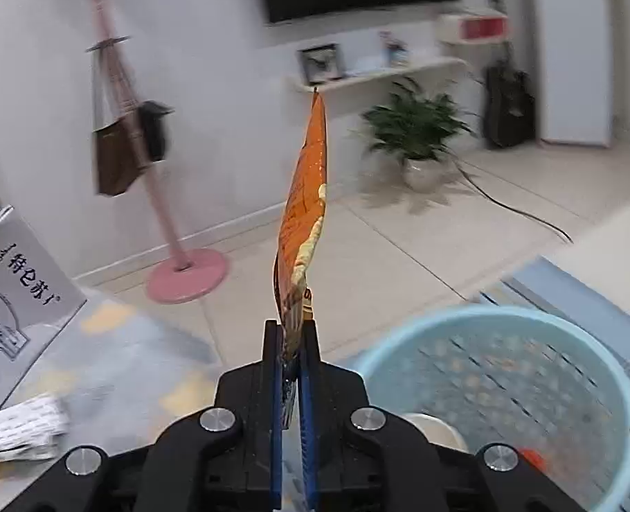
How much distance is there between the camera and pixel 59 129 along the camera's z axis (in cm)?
149.0

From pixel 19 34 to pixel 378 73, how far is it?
1.61 meters

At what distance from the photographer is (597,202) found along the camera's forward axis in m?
1.71

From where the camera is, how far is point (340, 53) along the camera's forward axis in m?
1.82

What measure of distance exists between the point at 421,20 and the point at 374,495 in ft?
7.53

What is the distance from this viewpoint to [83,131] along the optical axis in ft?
5.05

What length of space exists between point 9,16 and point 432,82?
2070 mm

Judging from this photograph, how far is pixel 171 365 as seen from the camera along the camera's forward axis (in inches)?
11.88

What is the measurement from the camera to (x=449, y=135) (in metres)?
1.87

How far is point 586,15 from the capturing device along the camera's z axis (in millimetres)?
1745

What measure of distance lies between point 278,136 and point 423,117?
67.3cm

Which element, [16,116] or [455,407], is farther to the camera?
[16,116]

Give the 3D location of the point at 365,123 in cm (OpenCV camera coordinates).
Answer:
(25.3, -65.2, 203.2)

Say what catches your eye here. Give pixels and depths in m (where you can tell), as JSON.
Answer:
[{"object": "silver-black packet", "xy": [29, 425], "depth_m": 0.266}, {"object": "orange snack wrapper", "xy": [306, 213]}, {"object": "light blue plastic basket", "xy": [534, 338], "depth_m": 0.390}, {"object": "pink coat stand", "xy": [181, 269], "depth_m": 1.778}]

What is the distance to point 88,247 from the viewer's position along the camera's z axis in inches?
69.65

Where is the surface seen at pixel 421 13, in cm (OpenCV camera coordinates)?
(57.0, -123.8, 189.5)

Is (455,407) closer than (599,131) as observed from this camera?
Yes

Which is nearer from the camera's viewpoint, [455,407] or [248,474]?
[248,474]
